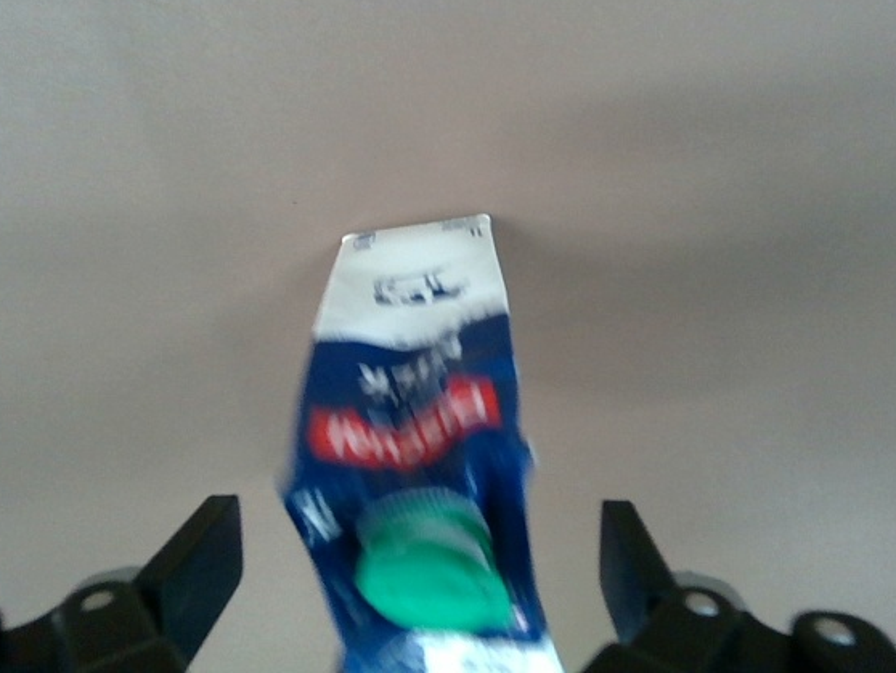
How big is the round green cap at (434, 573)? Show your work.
True span ≈ 3.3 cm
Endpoints: (434, 489), (434, 628)
Span in the image = 628 - 489 = 139 px
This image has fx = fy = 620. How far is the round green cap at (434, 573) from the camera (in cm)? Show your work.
Distance from the camera = focal length * true span / span in the image = 620 * 3.3 / 139 = 14.7 cm
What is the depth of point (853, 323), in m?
0.35
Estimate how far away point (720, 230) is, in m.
0.32
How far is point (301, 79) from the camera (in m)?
0.28
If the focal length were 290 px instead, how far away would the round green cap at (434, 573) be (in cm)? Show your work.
Distance from the camera = focal length * true span / span in the image = 290 * 3.3 / 139 = 6.9 cm
